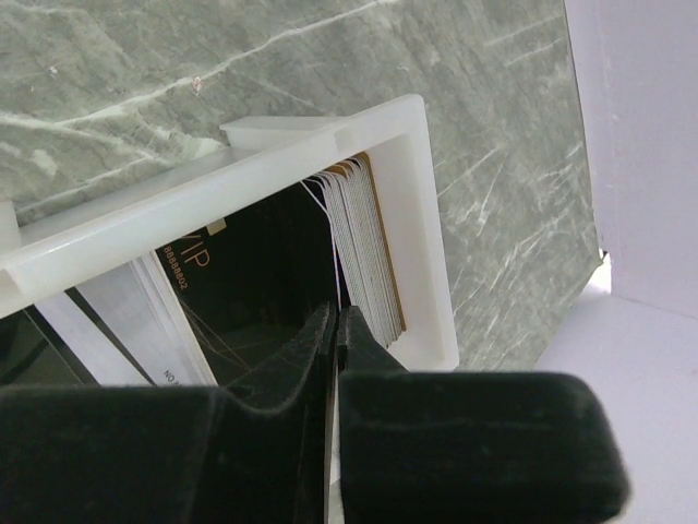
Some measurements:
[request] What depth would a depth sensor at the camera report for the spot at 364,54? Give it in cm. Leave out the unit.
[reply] 21.4
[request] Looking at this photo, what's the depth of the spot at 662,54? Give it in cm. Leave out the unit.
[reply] 30.6
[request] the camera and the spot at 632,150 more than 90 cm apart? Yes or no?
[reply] no
